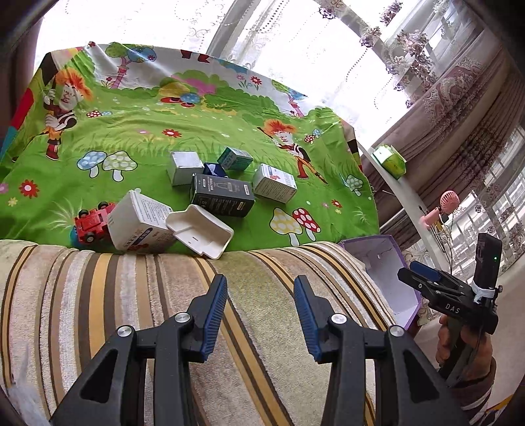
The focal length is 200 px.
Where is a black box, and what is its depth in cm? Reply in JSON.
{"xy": [221, 195], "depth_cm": 25.0}
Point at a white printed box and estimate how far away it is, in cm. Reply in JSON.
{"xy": [274, 183], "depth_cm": 32.7}
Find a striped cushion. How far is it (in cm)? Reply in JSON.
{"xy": [163, 295], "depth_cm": 12.0}
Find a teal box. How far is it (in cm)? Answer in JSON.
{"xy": [235, 158], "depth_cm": 30.4}
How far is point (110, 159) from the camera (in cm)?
23.6
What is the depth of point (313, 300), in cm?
8.8
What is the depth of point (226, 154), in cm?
30.4
